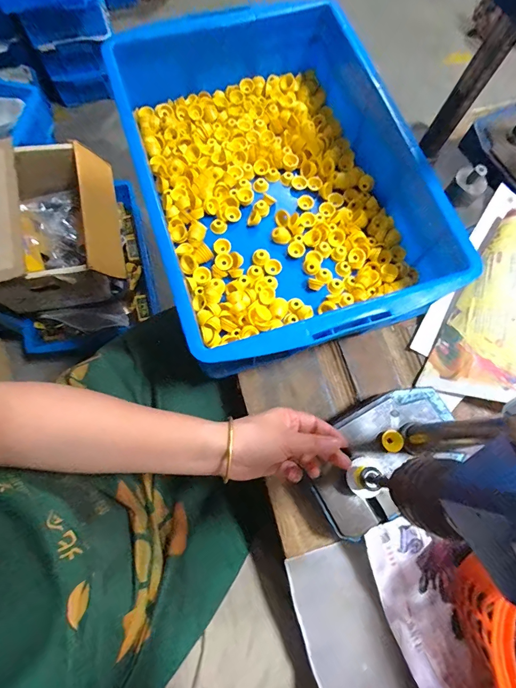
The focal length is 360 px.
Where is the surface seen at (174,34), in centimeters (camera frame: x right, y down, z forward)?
(-11.7, -43.2, 49.9)

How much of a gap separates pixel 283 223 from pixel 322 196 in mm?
77

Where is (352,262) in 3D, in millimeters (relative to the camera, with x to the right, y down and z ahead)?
(137, -118, 523)

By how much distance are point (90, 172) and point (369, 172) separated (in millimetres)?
654

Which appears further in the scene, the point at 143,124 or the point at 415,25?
the point at 415,25

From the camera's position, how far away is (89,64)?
45.33 inches

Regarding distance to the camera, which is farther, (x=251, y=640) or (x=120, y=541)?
(x=251, y=640)

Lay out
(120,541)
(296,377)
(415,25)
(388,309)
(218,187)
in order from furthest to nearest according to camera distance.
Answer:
(415,25) > (218,187) > (296,377) > (388,309) > (120,541)

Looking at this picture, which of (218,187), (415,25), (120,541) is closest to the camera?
(120,541)

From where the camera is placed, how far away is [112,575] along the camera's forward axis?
0.332 m

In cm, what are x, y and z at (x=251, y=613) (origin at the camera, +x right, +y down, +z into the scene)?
(-0.8, 34.2, 45.3)

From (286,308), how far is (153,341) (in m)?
0.201

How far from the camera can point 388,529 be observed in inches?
15.89

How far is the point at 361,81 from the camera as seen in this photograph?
508 millimetres

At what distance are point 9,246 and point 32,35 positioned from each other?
0.718 metres

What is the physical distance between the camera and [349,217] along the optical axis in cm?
53.8

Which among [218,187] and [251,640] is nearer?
[251,640]

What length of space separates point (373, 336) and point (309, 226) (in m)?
0.188

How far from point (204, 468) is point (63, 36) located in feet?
4.400

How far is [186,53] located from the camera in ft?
1.748

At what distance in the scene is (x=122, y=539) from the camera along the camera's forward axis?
1.163 ft

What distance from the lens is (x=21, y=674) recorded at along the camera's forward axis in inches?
7.98

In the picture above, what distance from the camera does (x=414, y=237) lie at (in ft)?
1.632
